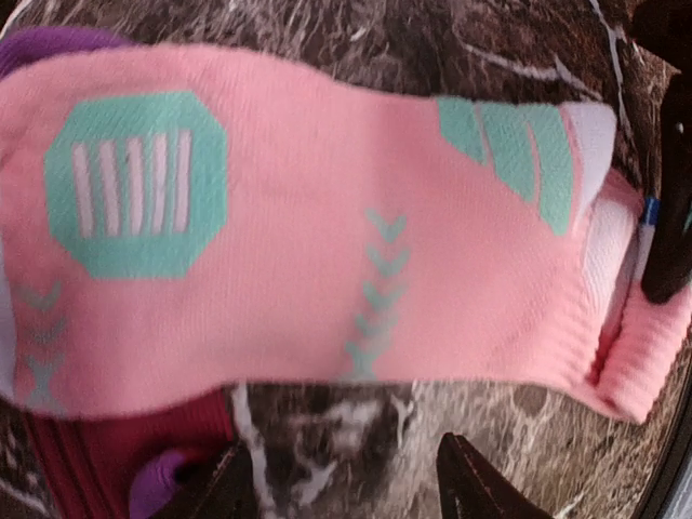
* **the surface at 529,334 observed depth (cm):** 10.2
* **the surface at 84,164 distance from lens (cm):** 7.0
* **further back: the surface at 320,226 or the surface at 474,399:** surface at 474,399
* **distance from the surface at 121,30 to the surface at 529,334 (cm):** 16.0
